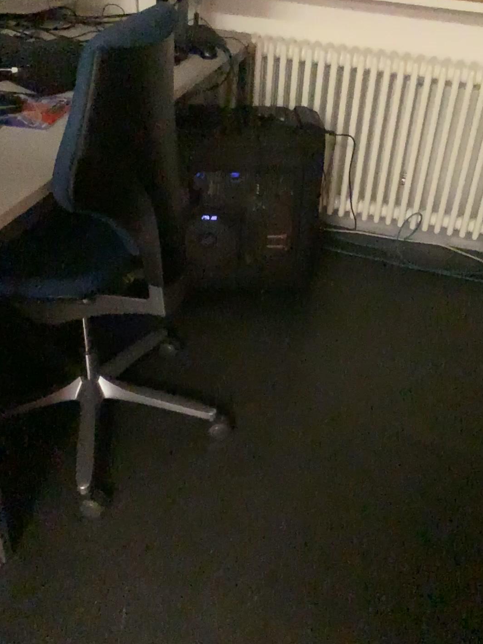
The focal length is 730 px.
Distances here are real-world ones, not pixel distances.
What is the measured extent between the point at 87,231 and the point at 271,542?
86cm

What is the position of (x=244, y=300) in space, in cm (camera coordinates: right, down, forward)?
(1, -8, 253)

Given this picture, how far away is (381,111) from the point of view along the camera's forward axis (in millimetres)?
2567

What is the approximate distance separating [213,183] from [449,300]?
934 mm

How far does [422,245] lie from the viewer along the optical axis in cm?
284

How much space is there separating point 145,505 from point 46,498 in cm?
24

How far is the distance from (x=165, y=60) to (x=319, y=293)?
4.27 feet

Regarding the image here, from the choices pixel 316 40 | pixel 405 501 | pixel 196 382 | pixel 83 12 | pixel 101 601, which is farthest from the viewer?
pixel 316 40

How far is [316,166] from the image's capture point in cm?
235

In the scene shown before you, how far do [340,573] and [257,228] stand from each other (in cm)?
125

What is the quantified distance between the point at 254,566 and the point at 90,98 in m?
1.04

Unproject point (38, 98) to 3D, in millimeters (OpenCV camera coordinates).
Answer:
(-489, -541, 1776)

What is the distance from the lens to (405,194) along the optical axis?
2.74m

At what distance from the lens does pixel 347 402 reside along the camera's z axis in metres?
2.09

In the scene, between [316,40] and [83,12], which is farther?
[316,40]

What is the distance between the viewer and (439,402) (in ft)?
6.91

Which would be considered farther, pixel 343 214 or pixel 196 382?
pixel 343 214

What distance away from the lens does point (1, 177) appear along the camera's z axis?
143 cm

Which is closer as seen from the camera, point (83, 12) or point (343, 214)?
point (83, 12)

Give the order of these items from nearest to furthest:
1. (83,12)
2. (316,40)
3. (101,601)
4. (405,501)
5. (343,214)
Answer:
1. (101,601)
2. (405,501)
3. (83,12)
4. (316,40)
5. (343,214)

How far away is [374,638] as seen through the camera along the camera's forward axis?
148cm

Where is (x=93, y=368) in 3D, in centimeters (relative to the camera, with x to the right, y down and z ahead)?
(-41, 13, 201)

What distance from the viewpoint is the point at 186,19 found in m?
2.39
